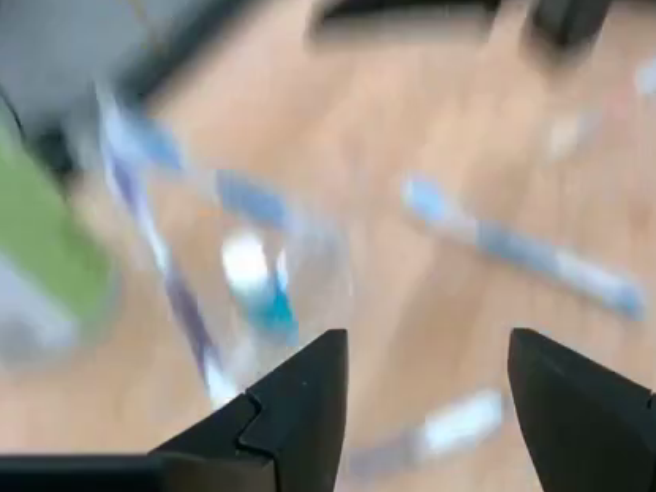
How far apart, point to point, are the point at [177, 287] and the point at [76, 52] (m)?

2.062 m

whether the point at [391, 5] is farther from the viewer than the point at [310, 321]

No

which one closer to camera, the point at [456, 298] or the point at [158, 208]?

The point at [456, 298]

From this vantage point, how far off is the point at [76, 52] (m)?

2.083 m

Estimate the distance that separates the point at [456, 298] and the point at [158, 208]. (in m)

0.241 m

what depth is the point at [190, 242] at
(in m)

0.395 m

From this vantage point, how far off is the point at [177, 287] (m)?

0.375 m

